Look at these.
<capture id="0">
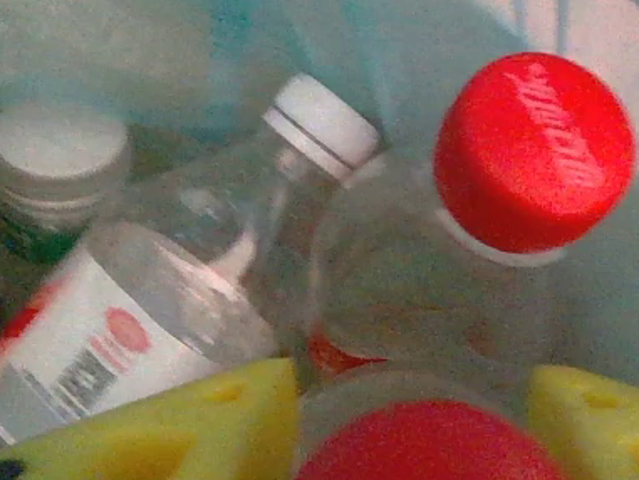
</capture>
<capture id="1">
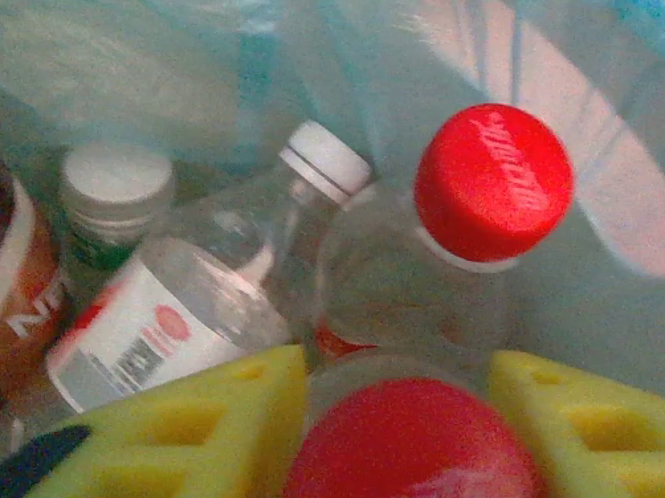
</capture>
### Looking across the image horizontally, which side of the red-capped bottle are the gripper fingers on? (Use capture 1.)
left

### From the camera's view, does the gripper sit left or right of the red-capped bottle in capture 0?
left

